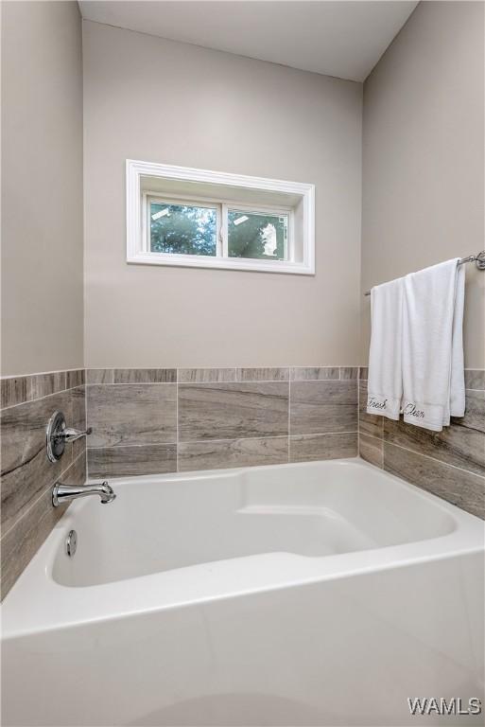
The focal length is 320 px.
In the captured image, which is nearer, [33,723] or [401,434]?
[33,723]

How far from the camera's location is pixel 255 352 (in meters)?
1.78

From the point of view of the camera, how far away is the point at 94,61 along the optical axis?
1.56 meters

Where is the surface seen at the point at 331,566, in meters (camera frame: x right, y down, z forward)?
(0.25, 0.57, 0.89)

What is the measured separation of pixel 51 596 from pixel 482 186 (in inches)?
74.0

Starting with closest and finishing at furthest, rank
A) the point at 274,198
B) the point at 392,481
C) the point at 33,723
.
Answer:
the point at 33,723
the point at 392,481
the point at 274,198

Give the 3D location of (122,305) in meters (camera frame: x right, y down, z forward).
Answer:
(-0.61, -0.29, 1.61)

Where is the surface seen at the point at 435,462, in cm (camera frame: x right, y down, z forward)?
(83, 43, 138)

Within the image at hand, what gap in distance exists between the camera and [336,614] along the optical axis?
0.85 meters

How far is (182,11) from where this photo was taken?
1.51 meters

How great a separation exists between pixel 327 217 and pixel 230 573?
6.02ft

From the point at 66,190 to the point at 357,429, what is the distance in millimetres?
1910

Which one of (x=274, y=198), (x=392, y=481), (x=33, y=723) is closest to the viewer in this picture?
(x=33, y=723)

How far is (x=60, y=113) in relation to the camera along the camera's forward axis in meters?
1.23

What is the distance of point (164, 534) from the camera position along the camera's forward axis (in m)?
1.53

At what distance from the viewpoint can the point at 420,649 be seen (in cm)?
91

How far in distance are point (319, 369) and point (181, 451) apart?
90 cm

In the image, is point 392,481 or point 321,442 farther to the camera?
point 321,442

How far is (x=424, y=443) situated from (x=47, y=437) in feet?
5.00

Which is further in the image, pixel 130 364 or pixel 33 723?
pixel 130 364

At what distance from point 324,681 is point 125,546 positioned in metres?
0.99

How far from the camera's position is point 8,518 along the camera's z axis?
2.69 ft

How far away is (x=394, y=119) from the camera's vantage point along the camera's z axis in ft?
5.41
